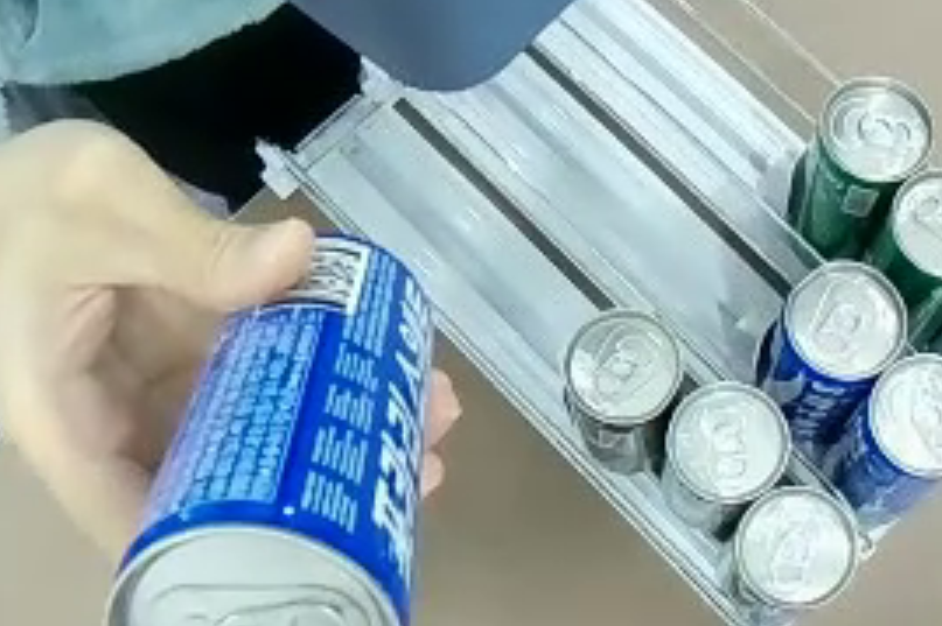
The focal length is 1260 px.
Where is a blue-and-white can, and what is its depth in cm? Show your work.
Position in the image: (260, 606)
Edge pixels: (159, 478), (416, 514)
Apparent size = √((416 − 159)² + (514 − 478)²) = 260 px
Physical size ≈ 4.6 cm
Depth = focal length × physical size / apparent size = 1260 × 4.6 / 260 = 22.3 cm
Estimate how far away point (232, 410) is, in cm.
23.3
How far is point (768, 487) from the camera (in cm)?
51.6
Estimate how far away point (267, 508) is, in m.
0.20
